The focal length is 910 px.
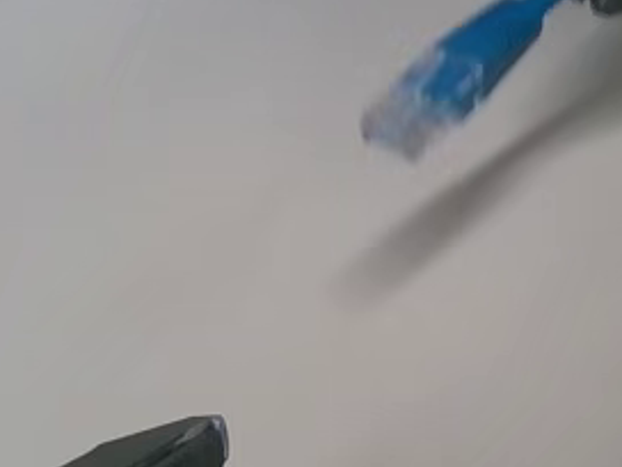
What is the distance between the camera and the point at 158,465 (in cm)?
8.5

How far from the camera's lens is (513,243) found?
20.1 centimetres

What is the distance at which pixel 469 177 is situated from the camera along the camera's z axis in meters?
0.216

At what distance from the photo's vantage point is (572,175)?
0.214m

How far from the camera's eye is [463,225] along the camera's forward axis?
206 millimetres
